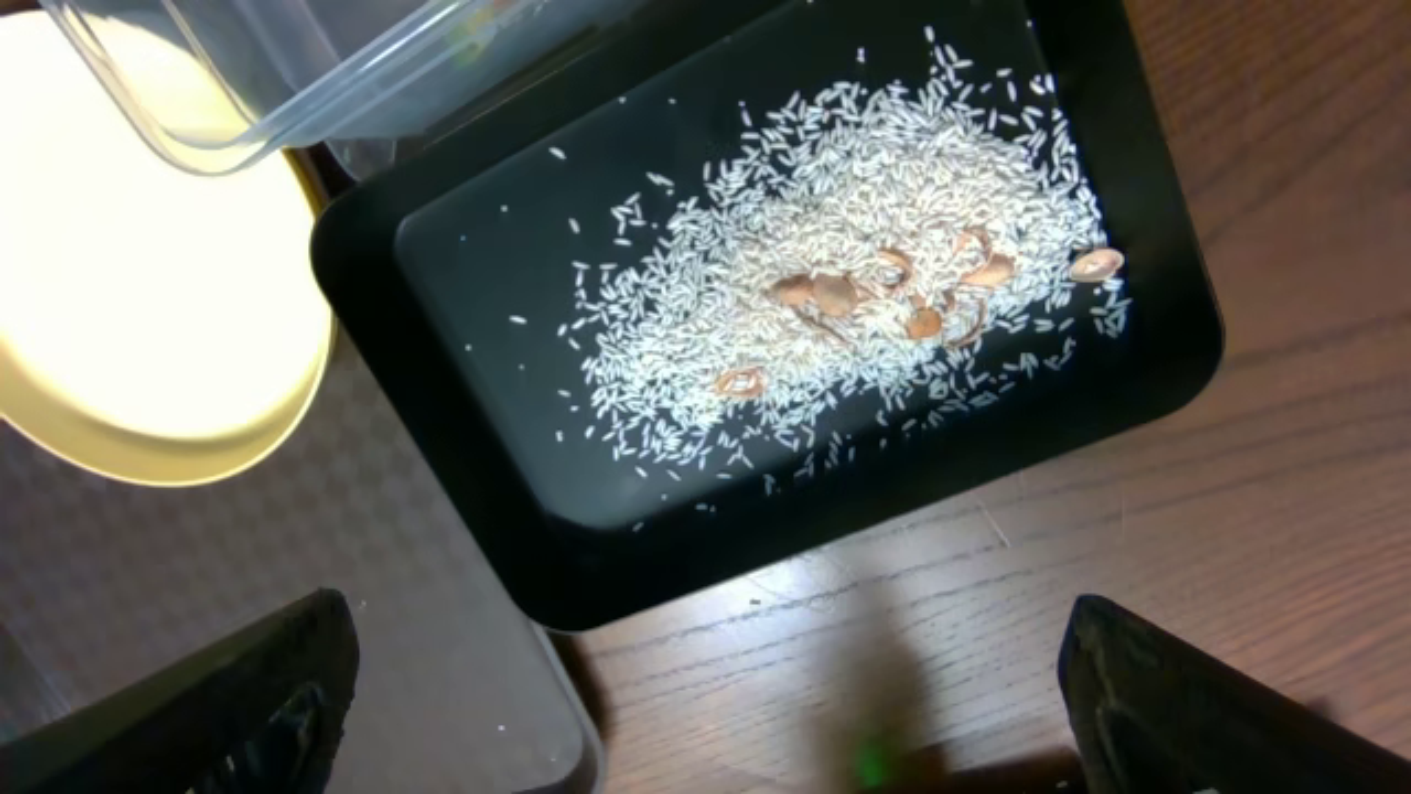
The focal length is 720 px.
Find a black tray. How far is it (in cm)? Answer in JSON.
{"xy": [428, 287], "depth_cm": 28.9}
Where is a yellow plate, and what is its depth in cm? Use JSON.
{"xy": [164, 309], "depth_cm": 30.3}
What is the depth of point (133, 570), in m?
0.347
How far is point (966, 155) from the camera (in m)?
0.252
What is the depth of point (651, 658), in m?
0.336
